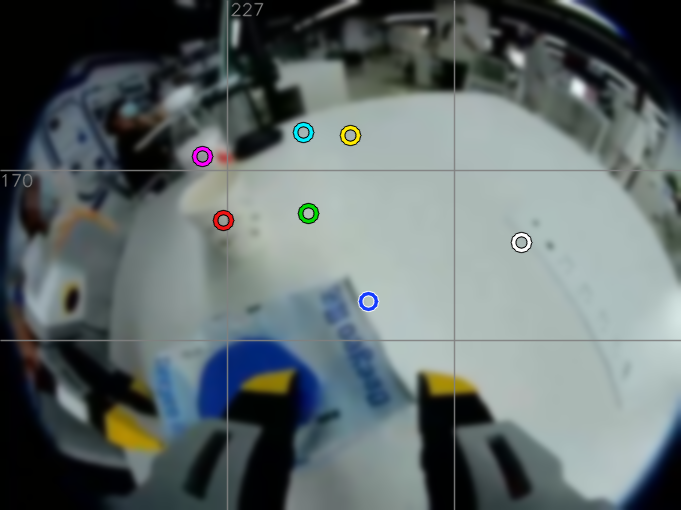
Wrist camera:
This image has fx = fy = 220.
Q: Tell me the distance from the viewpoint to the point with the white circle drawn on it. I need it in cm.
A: 18.9 centimetres
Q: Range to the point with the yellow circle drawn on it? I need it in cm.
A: 33.4 centimetres
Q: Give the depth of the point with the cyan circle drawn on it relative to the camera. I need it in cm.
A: 36.7 centimetres
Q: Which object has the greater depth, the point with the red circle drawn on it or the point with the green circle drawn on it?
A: The point with the green circle drawn on it
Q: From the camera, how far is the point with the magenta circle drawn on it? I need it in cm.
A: 17.0 centimetres
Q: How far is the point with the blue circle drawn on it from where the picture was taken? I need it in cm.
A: 17.7 centimetres
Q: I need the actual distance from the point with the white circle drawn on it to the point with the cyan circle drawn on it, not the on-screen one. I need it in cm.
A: 39.8 centimetres
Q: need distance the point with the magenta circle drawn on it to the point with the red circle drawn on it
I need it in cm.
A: 8.6 centimetres
